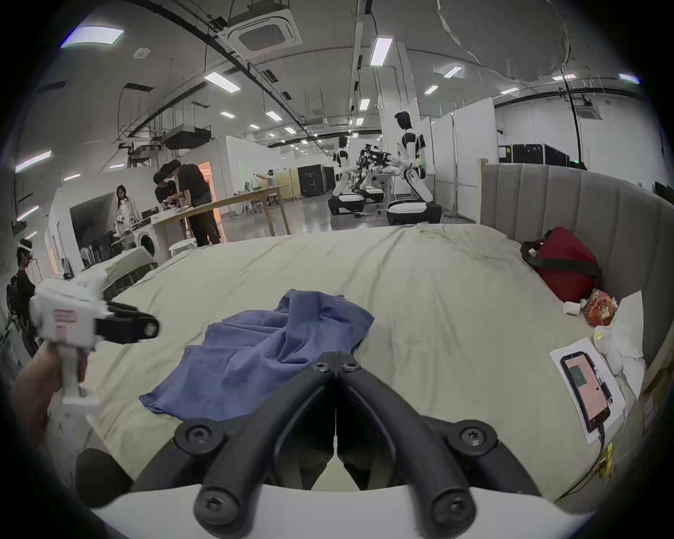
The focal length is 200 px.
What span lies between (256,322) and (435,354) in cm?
35.4

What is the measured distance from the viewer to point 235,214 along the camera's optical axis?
20.901 ft

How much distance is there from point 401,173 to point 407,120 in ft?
2.335

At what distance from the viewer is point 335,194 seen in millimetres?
3811

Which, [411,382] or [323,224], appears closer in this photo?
[411,382]

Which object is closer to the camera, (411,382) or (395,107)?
(411,382)

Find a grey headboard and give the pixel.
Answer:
(584, 204)

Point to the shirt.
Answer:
(274, 350)

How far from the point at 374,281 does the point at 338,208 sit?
343.0 cm

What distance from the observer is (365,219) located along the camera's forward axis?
3290 millimetres

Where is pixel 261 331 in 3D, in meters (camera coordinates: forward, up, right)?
(0.366, -0.122, -0.150)

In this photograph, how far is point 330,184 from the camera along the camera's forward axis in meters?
7.687

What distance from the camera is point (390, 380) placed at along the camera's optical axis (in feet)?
0.853

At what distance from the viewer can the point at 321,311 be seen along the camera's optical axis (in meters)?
0.368

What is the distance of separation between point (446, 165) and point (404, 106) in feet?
10.211

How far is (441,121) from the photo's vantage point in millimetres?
2584

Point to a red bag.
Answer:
(565,266)

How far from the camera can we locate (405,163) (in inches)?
80.62

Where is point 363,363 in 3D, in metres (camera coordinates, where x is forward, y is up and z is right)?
(0.297, -0.151, 0.042)
